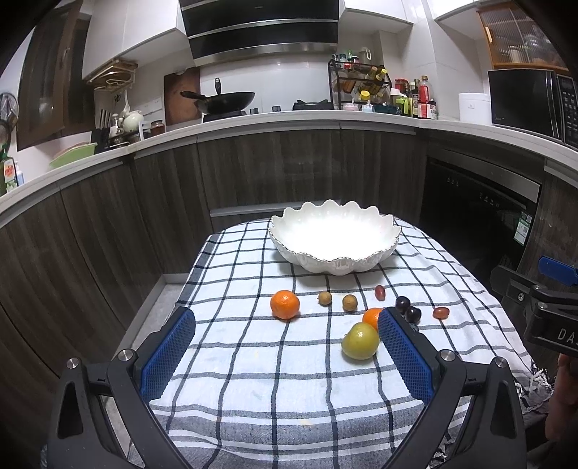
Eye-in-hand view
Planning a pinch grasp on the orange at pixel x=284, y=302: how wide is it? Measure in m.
About 0.042 metres.
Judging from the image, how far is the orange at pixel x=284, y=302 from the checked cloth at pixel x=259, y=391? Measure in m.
Estimated: 0.132 metres.
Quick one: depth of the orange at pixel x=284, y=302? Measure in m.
Its depth is about 0.311 metres.
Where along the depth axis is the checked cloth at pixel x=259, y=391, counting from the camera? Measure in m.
Estimated at 0.219 metres.
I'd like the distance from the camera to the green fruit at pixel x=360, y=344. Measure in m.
Roughly 0.228 metres.
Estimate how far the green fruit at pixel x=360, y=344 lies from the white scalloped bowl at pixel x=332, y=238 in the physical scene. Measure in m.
Roughly 0.330 metres in a straight line.
